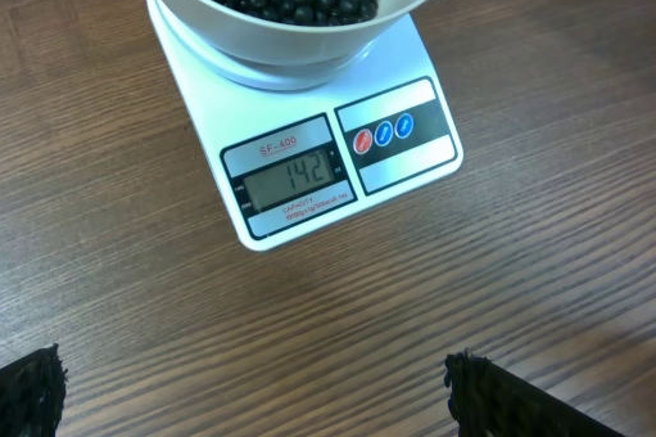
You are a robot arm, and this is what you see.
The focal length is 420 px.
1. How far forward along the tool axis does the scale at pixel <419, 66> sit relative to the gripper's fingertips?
0.202 m
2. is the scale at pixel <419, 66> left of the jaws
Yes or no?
no
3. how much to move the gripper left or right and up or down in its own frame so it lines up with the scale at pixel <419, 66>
right by 0.094 m, then up by 0.049 m
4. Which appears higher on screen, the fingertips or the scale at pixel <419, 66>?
the scale at pixel <419, 66>
